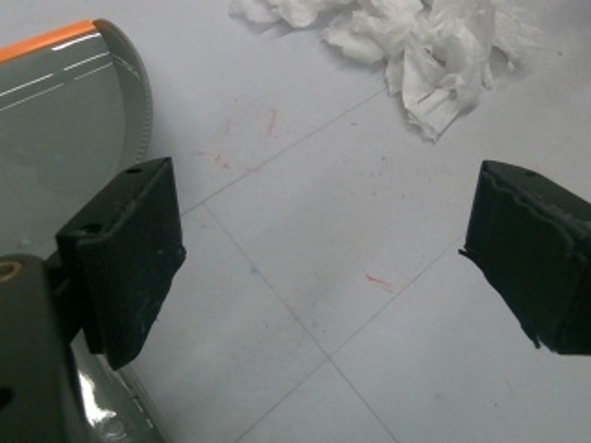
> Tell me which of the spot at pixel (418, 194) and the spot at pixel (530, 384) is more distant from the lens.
spot at pixel (418, 194)
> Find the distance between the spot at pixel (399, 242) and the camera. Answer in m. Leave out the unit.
0.192
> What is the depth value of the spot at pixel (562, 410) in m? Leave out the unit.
0.165
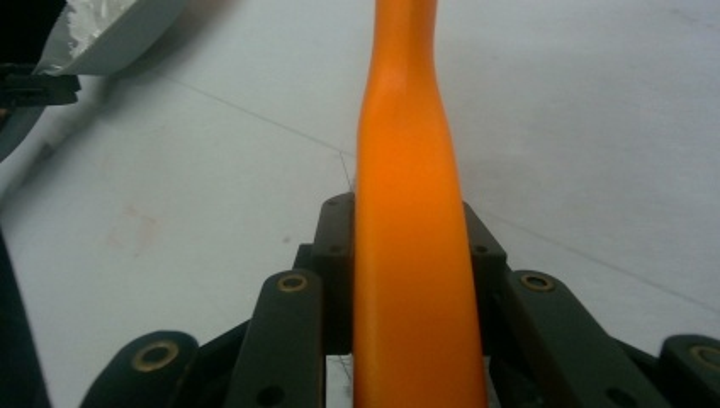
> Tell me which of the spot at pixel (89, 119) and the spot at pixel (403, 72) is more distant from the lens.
spot at pixel (89, 119)
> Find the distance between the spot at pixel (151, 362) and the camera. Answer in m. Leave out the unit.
0.057
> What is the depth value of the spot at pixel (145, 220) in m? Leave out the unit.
0.230
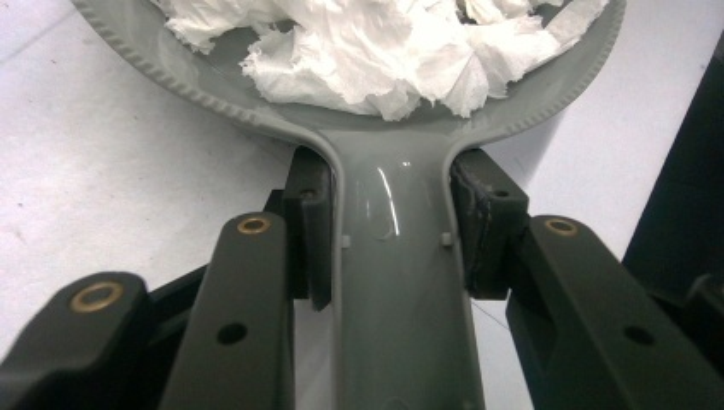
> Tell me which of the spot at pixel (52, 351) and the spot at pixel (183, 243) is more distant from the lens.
spot at pixel (183, 243)
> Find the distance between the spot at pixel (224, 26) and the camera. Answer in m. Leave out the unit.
0.106
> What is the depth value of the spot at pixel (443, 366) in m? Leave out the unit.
0.076
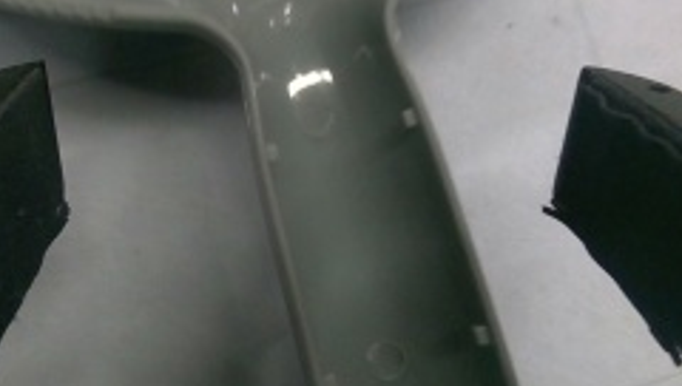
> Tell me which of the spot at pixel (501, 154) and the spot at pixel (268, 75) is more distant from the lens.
spot at pixel (501, 154)
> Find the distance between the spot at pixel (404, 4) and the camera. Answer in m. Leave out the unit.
0.133
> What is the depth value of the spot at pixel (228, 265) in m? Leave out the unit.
0.121
